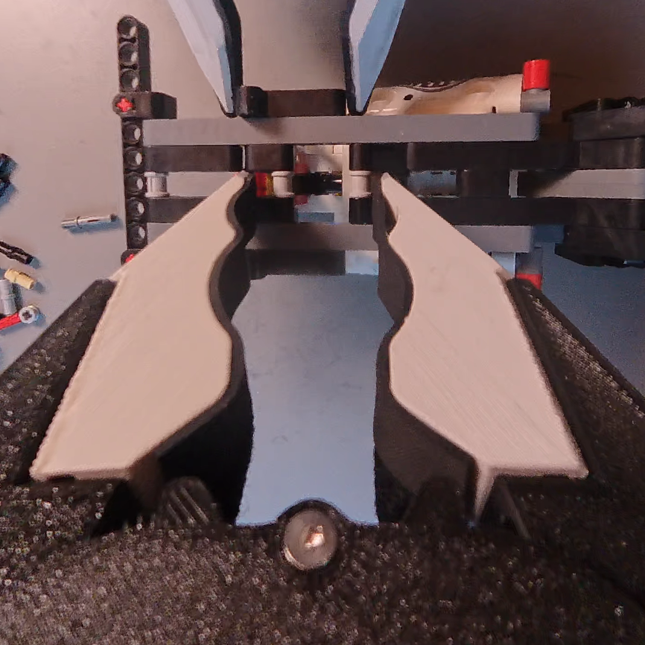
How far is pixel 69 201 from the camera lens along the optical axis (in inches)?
8.36

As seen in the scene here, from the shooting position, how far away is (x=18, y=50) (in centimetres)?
19.3

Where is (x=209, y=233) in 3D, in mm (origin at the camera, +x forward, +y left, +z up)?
(106, 25, 21)

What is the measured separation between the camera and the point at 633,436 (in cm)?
7.1

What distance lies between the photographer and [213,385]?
3.03 inches

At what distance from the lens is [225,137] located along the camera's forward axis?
0.140 m

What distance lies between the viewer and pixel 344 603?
0.054 m

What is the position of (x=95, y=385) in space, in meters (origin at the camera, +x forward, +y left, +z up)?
(0.077, 0.034, -0.008)

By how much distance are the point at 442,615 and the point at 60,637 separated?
0.117ft

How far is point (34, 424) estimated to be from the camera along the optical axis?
0.072m

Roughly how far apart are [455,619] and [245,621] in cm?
2.0

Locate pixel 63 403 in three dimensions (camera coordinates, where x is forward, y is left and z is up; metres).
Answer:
(0.074, 0.038, -0.011)

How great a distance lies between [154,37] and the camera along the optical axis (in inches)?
7.48

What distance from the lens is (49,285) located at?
224 mm
